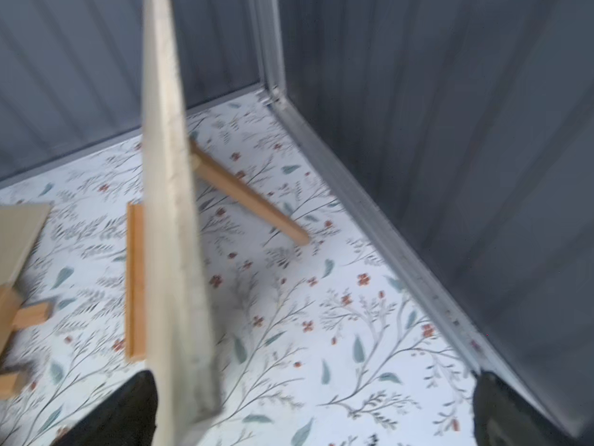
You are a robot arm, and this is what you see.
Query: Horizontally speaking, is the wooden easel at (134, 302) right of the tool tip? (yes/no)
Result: No
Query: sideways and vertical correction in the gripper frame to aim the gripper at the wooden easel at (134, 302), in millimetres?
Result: left 208, then down 159
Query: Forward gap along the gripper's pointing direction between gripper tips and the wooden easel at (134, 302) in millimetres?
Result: 213
